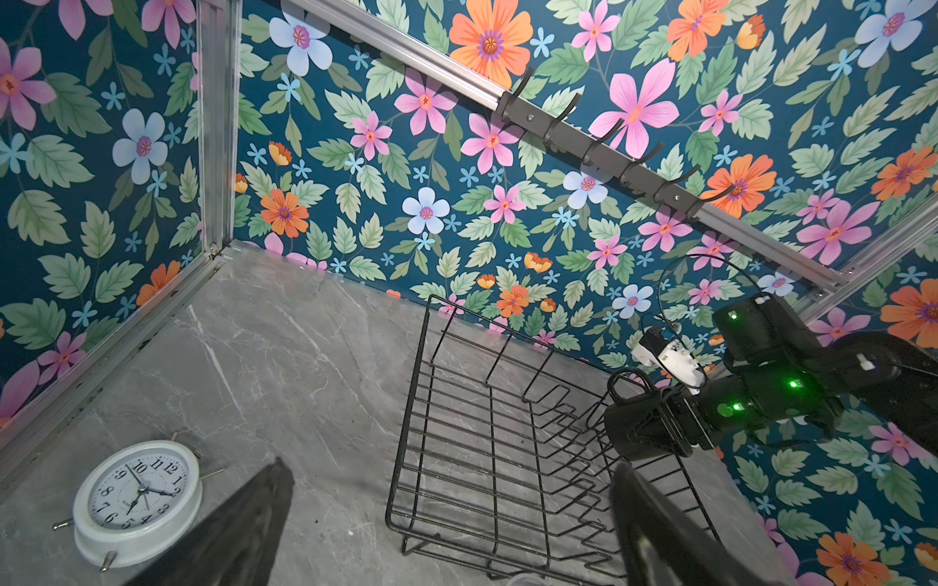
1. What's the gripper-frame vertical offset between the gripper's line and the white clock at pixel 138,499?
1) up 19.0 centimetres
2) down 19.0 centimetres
2
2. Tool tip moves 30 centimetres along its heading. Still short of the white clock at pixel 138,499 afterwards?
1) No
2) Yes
1
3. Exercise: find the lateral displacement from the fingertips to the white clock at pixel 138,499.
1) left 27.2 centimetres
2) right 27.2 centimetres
1
